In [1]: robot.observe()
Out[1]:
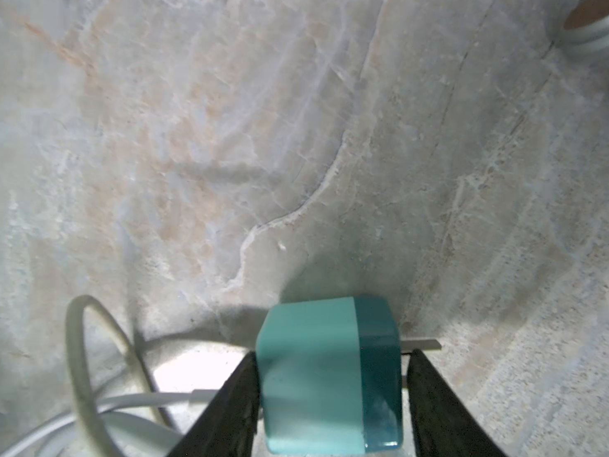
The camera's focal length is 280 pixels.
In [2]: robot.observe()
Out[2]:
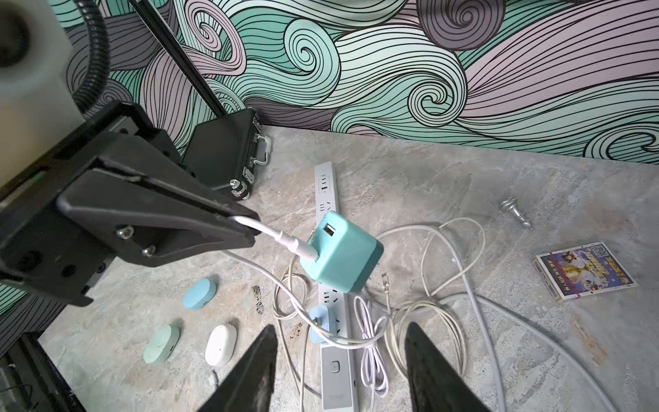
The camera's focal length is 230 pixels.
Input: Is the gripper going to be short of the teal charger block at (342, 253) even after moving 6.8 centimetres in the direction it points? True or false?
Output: false
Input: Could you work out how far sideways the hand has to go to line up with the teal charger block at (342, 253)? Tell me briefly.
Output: Best guess: 0.3 centimetres right.
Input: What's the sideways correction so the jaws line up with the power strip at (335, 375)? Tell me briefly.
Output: Best guess: 0.2 centimetres left.
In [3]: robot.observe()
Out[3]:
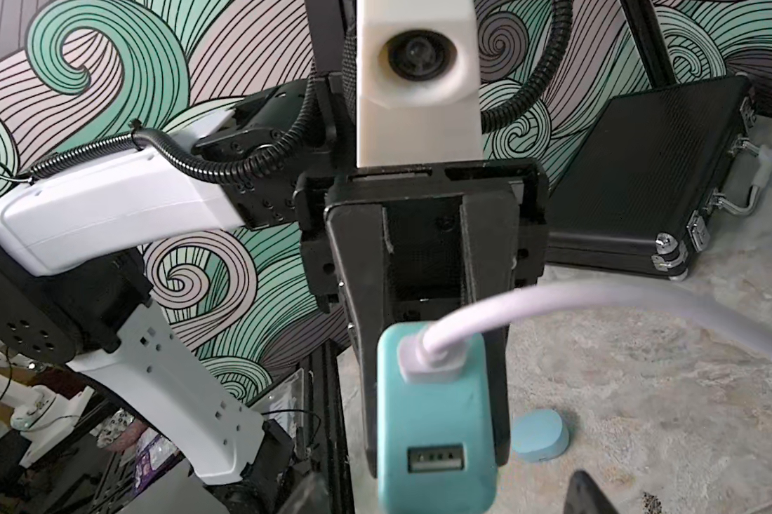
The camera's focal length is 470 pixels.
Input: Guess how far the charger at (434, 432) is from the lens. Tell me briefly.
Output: 10.2 centimetres or so.
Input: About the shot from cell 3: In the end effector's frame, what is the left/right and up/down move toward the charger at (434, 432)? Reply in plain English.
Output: 0.1 centimetres left and 0.6 centimetres up to line up with the charger at (434, 432).
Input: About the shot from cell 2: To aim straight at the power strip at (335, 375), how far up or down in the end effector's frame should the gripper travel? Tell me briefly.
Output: 24.9 centimetres down.
